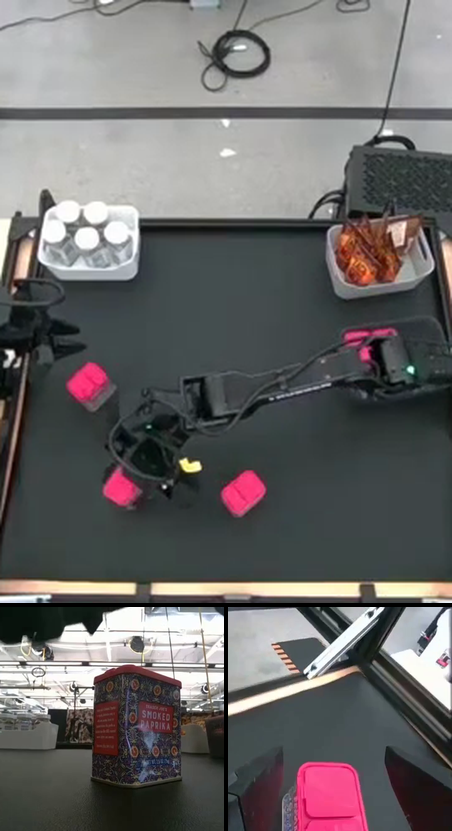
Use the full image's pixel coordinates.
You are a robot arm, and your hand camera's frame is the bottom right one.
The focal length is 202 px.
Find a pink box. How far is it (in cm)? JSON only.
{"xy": [326, 793], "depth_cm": 13.7}
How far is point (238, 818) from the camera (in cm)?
6.1
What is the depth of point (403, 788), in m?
0.085
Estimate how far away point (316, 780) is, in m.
0.141
